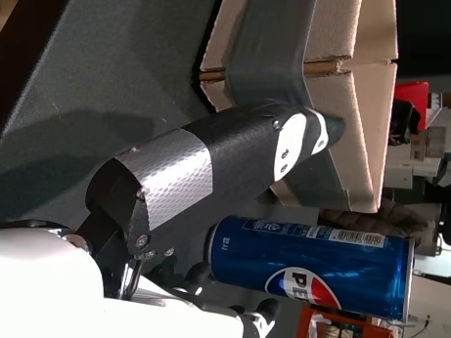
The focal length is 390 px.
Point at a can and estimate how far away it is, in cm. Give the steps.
Location: (332, 268)
Endpoints: (207, 249), (409, 280)
Apparent size = √((409 − 207)² + (280 − 249)²) = 204 px
Physical size ≈ 12.7 cm
Depth = focal length × physical size ÷ apparent size = 390 × 12.7 ÷ 204 = 24.3 cm
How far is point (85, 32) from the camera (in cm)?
16.7
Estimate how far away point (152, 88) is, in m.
0.212
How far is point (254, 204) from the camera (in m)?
0.351
